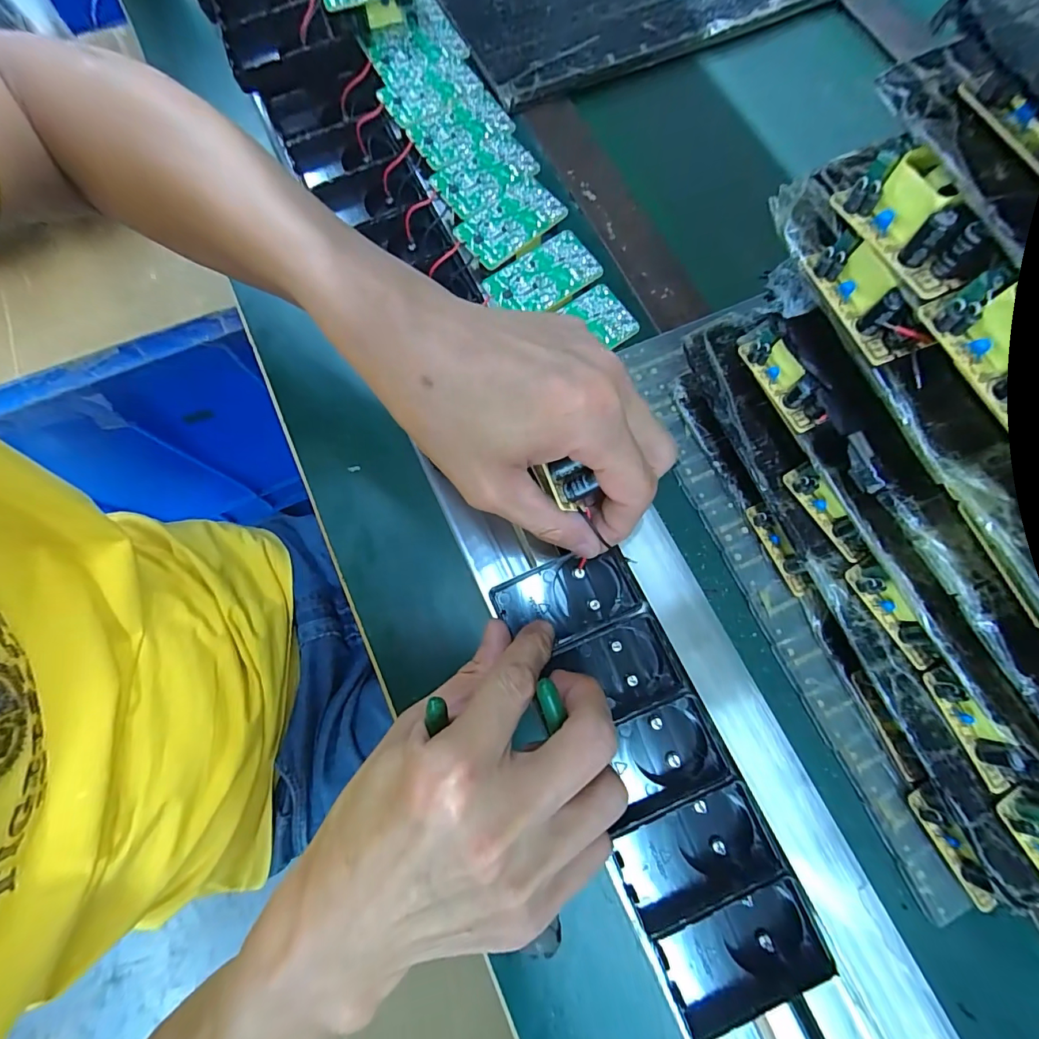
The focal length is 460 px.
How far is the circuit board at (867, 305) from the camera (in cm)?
21.0
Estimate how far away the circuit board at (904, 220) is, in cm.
18.6
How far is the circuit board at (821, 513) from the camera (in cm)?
27.6
